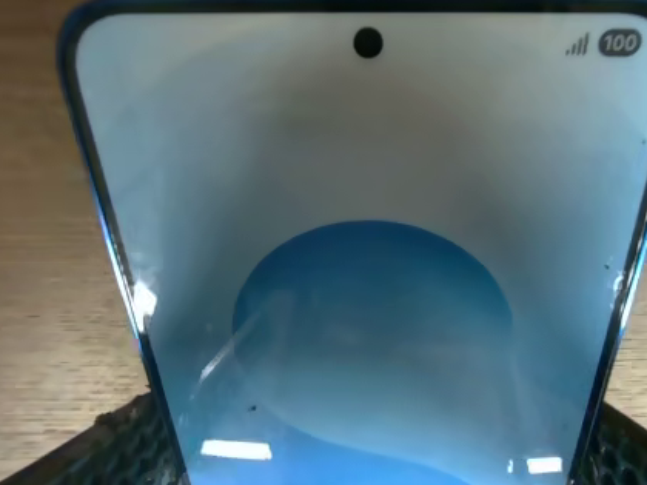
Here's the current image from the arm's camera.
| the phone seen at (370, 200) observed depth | 68 millimetres |
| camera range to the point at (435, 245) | 69 millimetres |
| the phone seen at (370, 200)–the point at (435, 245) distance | 11 millimetres |
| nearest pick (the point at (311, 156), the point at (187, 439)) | the point at (311, 156) |
